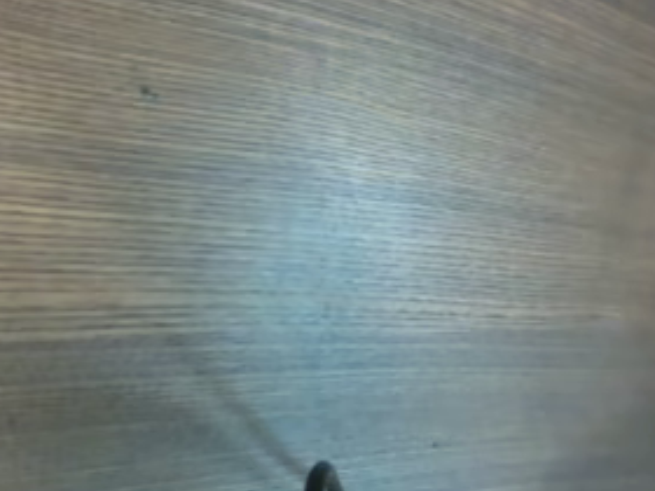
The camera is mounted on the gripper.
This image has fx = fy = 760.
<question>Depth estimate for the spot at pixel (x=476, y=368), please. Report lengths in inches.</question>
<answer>Around 13.9 in.</answer>
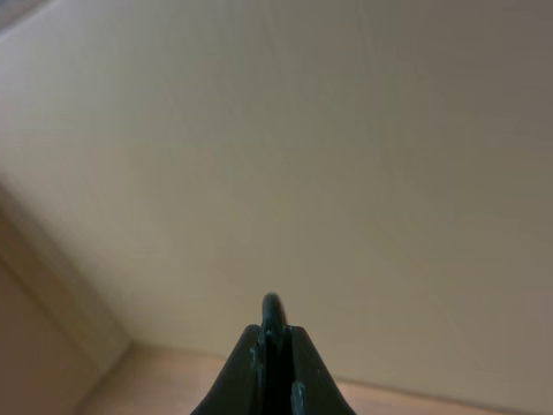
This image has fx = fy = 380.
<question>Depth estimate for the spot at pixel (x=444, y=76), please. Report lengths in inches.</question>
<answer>Around 13.2 in.</answer>
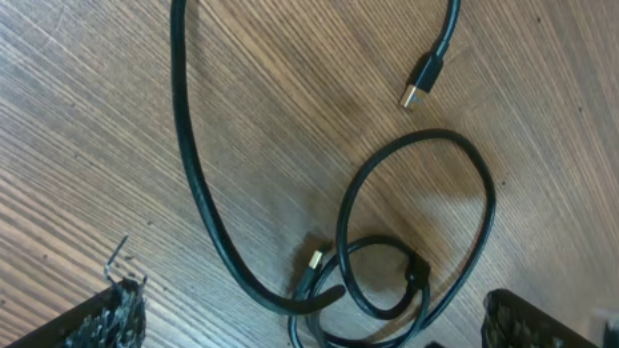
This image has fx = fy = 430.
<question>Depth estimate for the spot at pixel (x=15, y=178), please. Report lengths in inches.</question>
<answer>Around 8.1 in.</answer>
